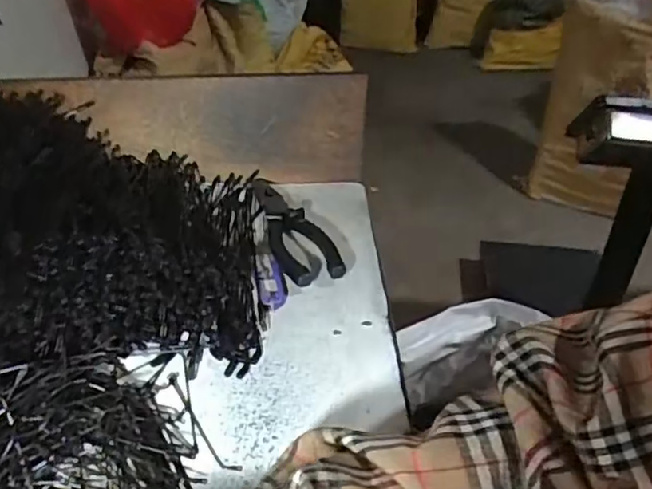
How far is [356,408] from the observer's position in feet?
1.258

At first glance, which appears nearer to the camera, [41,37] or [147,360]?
[147,360]

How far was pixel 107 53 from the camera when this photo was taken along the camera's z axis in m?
1.589

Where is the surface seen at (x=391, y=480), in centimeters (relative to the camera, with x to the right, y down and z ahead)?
(2.8, 10.1, 26.3)

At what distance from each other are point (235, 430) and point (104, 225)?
17.8 centimetres

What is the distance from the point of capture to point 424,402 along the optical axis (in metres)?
0.985

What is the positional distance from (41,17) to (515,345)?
4.571ft

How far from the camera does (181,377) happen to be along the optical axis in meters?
0.403

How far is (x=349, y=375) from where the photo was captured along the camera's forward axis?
40.8 cm

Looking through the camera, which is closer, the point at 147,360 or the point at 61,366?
the point at 61,366

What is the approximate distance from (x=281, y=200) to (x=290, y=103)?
0.304ft

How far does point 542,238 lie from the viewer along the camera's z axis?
82.07 inches

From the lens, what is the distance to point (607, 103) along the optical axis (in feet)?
3.142

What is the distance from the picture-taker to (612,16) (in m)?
2.279

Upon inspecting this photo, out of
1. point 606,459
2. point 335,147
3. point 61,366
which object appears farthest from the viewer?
point 335,147

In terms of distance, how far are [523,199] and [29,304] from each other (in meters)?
2.094

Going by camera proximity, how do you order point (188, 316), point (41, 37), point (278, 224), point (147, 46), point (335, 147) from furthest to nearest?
point (147, 46) > point (41, 37) > point (335, 147) > point (278, 224) > point (188, 316)

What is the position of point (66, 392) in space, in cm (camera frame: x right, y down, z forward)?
(-15.3, 8.7, 35.2)

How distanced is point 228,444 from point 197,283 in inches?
4.58

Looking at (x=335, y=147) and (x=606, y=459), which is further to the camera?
(x=335, y=147)

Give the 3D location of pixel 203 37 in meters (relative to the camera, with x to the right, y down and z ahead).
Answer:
(-0.355, -0.595, 1.729)

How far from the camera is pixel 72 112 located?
0.561 m

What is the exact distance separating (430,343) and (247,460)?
49.5 centimetres
